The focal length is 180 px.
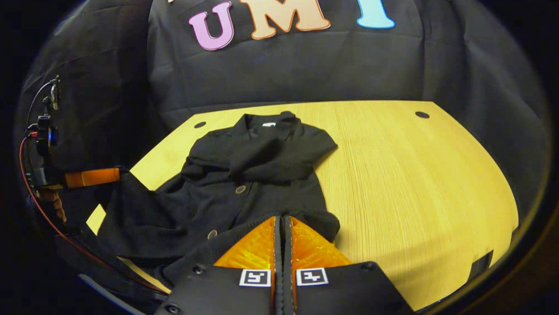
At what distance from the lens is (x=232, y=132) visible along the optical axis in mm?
539

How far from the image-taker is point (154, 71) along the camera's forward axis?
2.975 ft

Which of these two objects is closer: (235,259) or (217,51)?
(235,259)

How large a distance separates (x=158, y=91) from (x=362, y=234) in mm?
1398

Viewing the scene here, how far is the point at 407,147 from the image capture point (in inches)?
13.85

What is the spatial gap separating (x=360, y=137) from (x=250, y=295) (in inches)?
17.30

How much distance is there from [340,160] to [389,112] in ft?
1.092

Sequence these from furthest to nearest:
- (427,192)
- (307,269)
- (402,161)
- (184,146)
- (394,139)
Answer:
(184,146), (394,139), (402,161), (427,192), (307,269)

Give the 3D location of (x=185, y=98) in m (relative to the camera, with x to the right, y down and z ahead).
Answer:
(-0.581, -0.417, 0.990)

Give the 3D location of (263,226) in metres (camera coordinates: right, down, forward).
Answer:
(-0.011, 0.057, 0.125)

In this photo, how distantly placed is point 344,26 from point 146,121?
132.7 cm

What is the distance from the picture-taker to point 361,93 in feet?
2.339

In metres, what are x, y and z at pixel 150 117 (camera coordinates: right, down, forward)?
(-0.909, -0.324, 1.034)

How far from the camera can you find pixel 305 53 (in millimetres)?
691

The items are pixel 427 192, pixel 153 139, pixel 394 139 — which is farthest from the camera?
pixel 153 139

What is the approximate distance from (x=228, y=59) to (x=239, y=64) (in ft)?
0.246

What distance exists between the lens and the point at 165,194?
0.304 metres

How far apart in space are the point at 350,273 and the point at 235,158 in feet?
0.975

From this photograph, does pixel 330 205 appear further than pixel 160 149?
No

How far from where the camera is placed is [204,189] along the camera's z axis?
1.052 feet

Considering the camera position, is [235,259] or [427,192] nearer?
[235,259]

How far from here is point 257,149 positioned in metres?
0.334

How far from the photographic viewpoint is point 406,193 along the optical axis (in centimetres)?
25.4
